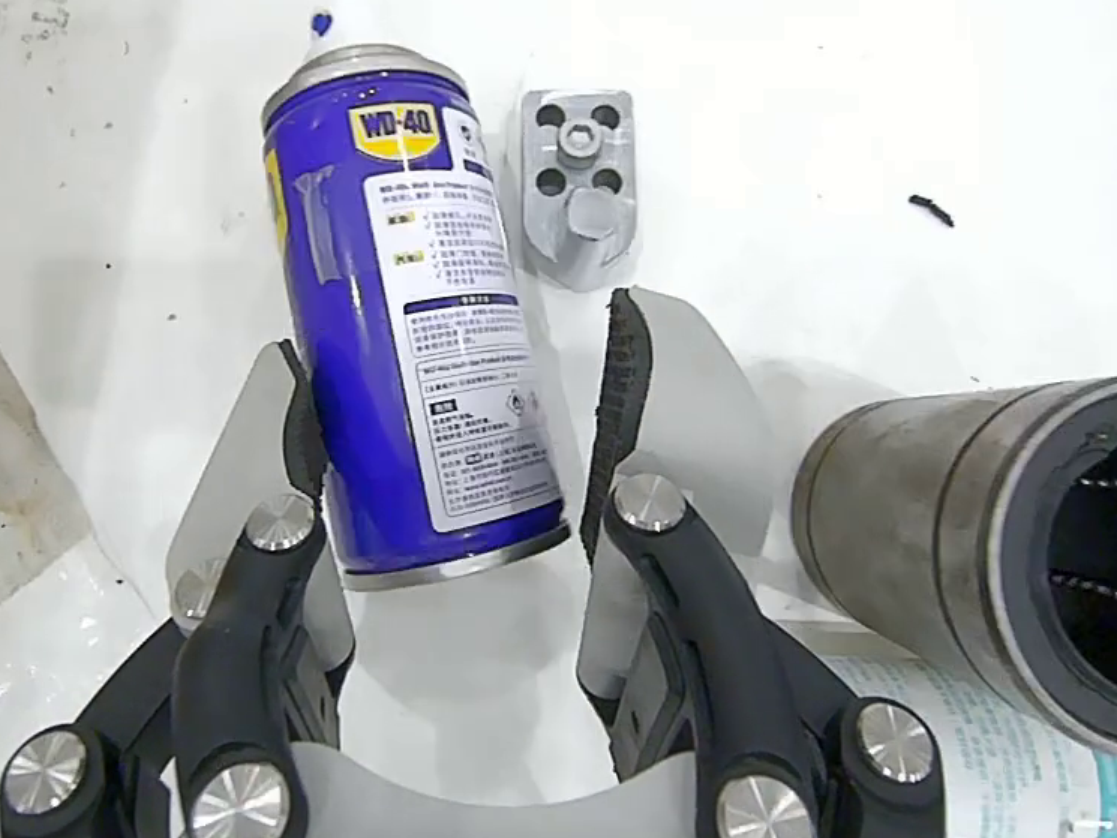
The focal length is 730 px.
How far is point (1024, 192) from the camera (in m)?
0.170
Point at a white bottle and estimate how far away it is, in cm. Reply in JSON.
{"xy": [1033, 805], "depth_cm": 11.6}
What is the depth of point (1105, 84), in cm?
17.4
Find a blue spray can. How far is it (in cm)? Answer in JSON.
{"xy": [408, 317], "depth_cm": 11.0}
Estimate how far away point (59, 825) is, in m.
0.067
